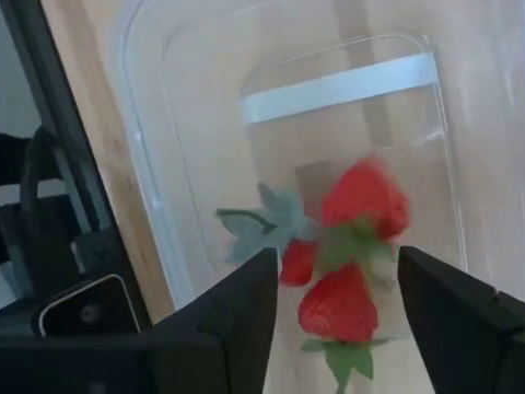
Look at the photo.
Prompt: Scanning this image right to left, as in Arabic, would you reach the tupperware after or before the centre?
Response: before

Prompt: Suppose the tupperware stays put and the strawberry @ (339,304) gets nudged away from it. Seen from the camera, does the strawberry @ (339,304) slide left or right?
Response: left

